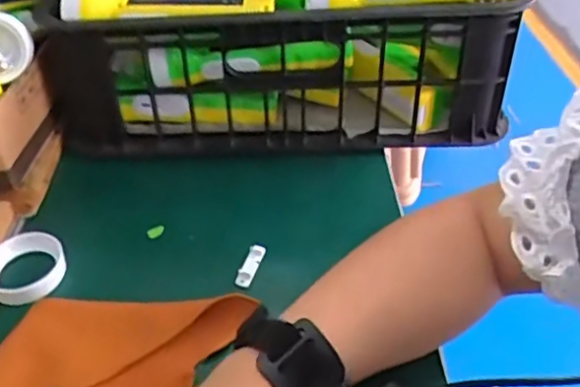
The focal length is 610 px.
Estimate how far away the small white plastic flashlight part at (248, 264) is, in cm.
43.4
